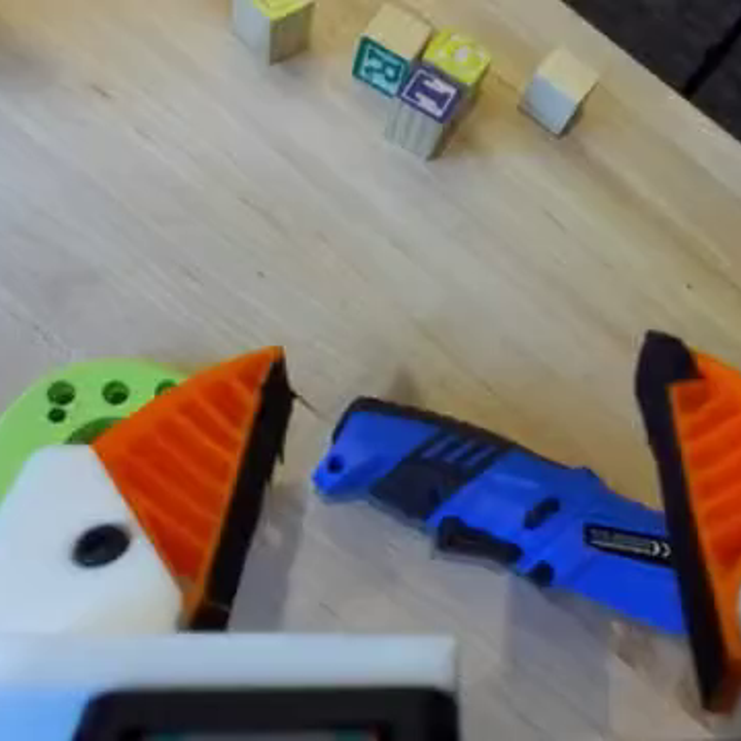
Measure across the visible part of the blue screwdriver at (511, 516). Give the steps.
Real size ~ 4.6 cm
Edge pixels: (495, 562), (535, 452)
Apparent size = sqrt((535 - 495)**2 + (562 - 452)**2) = 117 px
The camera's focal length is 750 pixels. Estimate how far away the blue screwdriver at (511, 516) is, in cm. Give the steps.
Depth = focal length * real size / apparent size = 750 * 4.6 / 117 = 29.5 cm
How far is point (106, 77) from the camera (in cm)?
36.6
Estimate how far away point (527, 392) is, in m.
0.360
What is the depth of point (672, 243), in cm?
42.5
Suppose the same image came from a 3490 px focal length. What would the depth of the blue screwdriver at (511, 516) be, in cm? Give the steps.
Depth = focal length * real size / apparent size = 3490 * 4.6 / 117 = 137.2 cm
